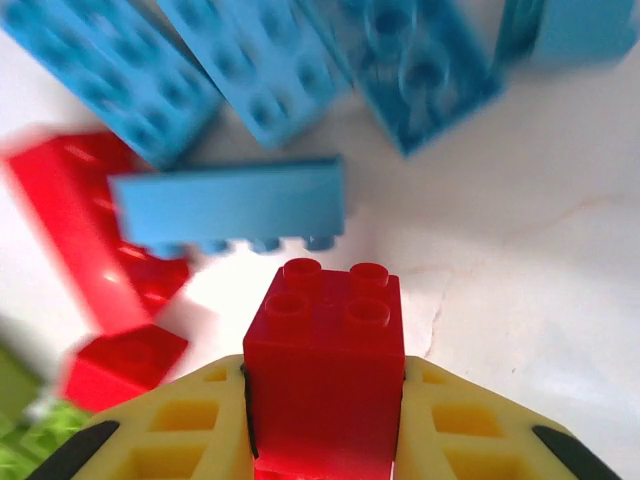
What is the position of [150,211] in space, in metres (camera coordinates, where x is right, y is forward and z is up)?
(-0.047, 0.111, 0.008)

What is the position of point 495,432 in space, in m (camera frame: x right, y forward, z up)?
(0.028, 0.061, -0.030)

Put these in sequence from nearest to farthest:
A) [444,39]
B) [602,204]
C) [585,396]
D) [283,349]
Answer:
[283,349] < [444,39] < [602,204] < [585,396]

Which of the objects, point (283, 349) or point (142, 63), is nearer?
point (283, 349)

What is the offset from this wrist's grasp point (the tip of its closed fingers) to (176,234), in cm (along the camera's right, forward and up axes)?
(-4.2, 1.8, 3.5)

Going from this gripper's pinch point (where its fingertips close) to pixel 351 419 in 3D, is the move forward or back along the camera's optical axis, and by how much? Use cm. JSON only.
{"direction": "back", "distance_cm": 1.7}

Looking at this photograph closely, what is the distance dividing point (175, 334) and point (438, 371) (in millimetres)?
113

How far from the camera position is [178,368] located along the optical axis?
6.40 inches

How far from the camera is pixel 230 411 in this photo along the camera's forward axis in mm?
68

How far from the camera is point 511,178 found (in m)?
0.13

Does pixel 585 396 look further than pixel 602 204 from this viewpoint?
Yes

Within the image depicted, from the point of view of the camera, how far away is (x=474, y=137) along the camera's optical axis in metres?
0.12

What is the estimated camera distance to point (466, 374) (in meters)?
0.15

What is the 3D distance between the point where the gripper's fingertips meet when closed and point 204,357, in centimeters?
8.2

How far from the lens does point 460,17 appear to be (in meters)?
0.10

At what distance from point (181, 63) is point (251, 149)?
3.4cm

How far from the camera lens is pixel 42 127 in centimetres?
13.8

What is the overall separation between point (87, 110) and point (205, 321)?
87 millimetres

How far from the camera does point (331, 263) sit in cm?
14.2

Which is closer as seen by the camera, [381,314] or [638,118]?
[381,314]

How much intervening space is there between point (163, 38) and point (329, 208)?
0.216 ft

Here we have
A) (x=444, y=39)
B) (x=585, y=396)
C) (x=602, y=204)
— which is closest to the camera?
(x=444, y=39)

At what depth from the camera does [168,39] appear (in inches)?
4.30

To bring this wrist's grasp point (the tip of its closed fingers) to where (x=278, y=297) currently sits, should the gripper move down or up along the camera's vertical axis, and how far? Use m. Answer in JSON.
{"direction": "up", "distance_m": 0.022}

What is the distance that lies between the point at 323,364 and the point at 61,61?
0.11 metres

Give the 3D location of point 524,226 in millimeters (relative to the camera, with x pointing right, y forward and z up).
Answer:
(69, 131, 5)
